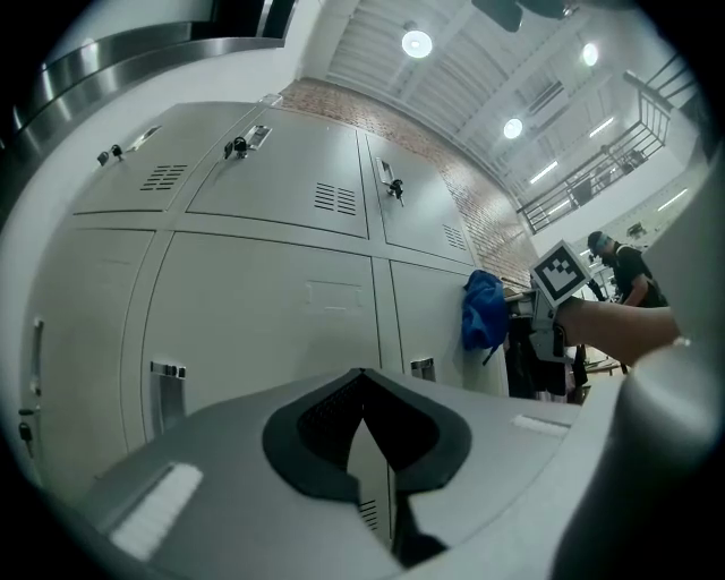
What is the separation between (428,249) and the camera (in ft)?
1.014

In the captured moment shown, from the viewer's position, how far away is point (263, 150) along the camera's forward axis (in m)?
0.235

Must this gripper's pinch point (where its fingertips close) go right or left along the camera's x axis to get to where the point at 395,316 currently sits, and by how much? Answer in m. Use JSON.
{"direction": "right", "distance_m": 0.036}

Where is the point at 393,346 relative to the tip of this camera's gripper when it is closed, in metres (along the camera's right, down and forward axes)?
(0.030, 0.019, 0.096)

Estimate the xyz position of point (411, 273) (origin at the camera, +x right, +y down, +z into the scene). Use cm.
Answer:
(7.7, -2.4, 26.5)

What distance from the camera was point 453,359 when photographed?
240 millimetres

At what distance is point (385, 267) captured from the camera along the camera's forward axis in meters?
0.246

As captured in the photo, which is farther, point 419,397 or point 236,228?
point 236,228

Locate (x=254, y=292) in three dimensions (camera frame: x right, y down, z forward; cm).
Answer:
(-11.4, 0.4, 16.2)

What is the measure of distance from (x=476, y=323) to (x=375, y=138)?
56.7 centimetres

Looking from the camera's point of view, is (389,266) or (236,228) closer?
(236,228)

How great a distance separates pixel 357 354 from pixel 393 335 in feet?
0.178

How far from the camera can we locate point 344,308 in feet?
0.649

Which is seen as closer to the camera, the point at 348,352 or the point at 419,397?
the point at 419,397

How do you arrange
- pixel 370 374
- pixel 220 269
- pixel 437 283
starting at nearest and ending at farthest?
pixel 370 374 < pixel 220 269 < pixel 437 283

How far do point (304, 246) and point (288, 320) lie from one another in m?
0.093

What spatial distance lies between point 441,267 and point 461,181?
287.3 cm

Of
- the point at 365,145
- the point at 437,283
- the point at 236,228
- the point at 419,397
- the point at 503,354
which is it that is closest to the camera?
the point at 419,397

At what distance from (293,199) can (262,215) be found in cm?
5.5

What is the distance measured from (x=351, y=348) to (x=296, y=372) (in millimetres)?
64

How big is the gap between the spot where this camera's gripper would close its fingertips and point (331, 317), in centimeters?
9.1

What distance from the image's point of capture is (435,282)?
11.12 inches

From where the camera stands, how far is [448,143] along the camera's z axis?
297.7 cm

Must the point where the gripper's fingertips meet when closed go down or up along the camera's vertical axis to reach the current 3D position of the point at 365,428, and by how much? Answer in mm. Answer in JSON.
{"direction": "down", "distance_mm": 100}

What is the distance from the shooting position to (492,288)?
256 millimetres

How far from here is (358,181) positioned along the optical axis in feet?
0.982

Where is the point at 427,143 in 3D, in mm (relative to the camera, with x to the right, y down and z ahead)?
(1145, -2580, 2385)
